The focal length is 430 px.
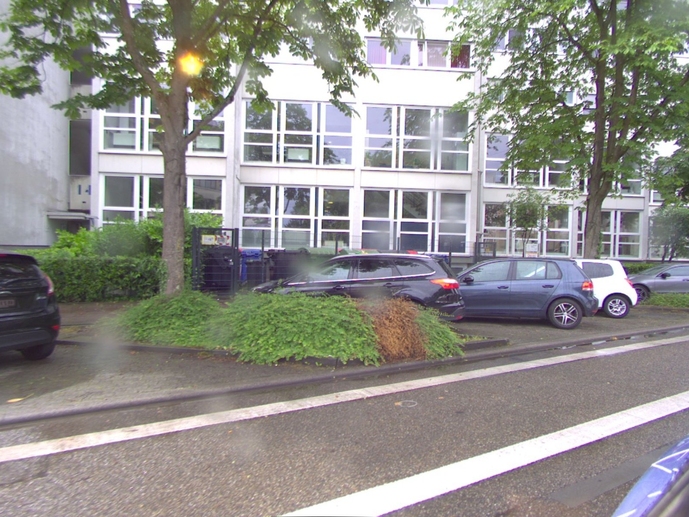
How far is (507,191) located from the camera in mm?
24203

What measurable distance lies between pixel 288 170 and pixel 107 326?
43.9 feet

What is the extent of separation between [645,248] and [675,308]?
1663 centimetres

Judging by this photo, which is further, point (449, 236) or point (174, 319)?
point (449, 236)

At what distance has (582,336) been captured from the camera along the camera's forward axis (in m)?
8.17

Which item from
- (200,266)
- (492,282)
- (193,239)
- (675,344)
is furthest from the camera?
(200,266)

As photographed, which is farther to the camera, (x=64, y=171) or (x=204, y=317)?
(x=64, y=171)

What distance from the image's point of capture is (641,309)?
12724 millimetres

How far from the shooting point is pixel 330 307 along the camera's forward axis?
21.2 feet

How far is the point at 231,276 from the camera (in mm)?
11845

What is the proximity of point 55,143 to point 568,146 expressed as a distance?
1922cm

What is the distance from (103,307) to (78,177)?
10.8 metres

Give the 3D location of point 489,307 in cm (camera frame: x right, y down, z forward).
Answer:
(316, 103, 952)

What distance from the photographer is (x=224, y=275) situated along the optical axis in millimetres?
13518

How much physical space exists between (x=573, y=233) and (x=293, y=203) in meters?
15.8

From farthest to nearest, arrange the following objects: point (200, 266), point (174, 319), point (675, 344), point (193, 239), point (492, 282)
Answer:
1. point (200, 266)
2. point (193, 239)
3. point (492, 282)
4. point (675, 344)
5. point (174, 319)

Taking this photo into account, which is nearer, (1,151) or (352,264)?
(352,264)

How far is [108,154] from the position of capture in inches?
663

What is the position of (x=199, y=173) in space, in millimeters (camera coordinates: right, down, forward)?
(-5952, -3339, 17199)

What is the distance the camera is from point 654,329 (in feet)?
31.0

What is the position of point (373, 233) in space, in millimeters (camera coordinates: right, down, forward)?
(1336, -1116, 19727)

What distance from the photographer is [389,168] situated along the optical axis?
19703 millimetres

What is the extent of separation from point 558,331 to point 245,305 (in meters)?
6.08
